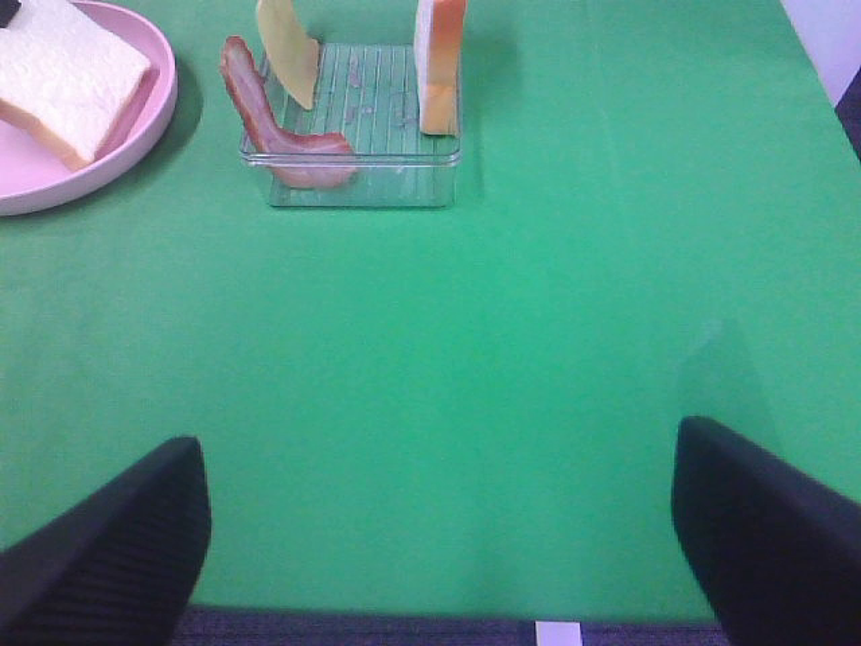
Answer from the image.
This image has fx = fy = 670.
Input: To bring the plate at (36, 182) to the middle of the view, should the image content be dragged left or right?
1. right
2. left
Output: 1
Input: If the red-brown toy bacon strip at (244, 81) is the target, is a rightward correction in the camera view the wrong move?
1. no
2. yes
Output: 2
